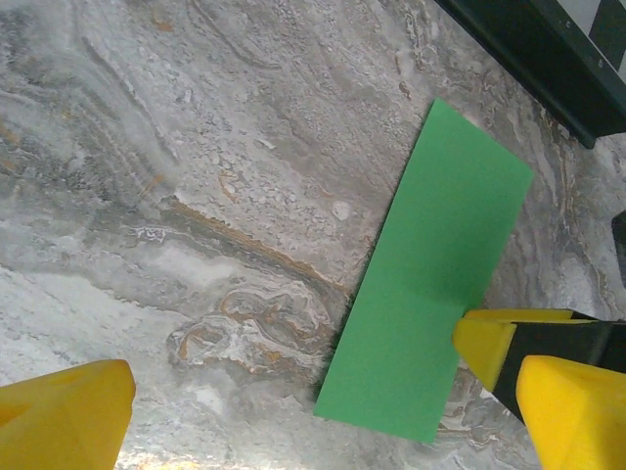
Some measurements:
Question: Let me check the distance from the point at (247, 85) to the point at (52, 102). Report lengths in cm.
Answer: 8.1

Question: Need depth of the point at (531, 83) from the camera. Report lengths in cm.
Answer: 26.7

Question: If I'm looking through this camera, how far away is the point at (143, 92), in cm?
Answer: 16.3

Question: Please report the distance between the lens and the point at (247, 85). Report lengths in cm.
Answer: 18.3

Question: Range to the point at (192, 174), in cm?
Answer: 17.4

